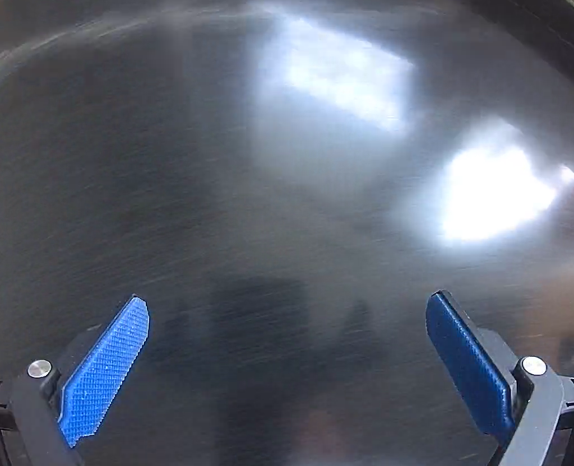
Query: What depth does the camera see point [425, 190] at?
Result: It's roughly 176 mm from the lens.
Query: Is distance camera to point [305, 295] smaller than 360 mm? Write 1 for yes and 0 for no.
Result: 1
Query: Depth of point [88, 254] from the viewer?
Result: 152 mm or so.
Query: I want to know how far point [17, 84] is from the camera.
Result: Its depth is about 168 mm.
Query: what depth is point [157, 418] at
Result: Its depth is about 140 mm.
Query: Report the depth value at point [119, 452].
Result: It's 133 mm away.
